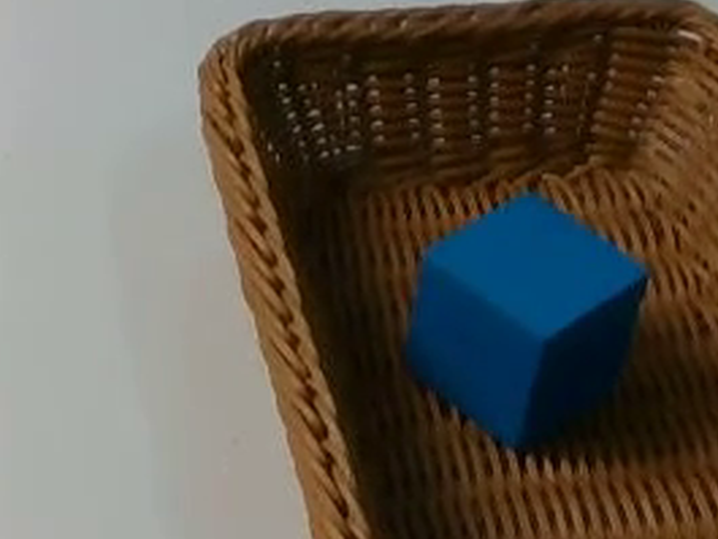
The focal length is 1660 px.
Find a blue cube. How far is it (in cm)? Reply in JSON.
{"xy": [526, 299], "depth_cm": 49.6}
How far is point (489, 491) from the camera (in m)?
0.515
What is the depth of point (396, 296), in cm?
57.3
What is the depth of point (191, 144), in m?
0.638
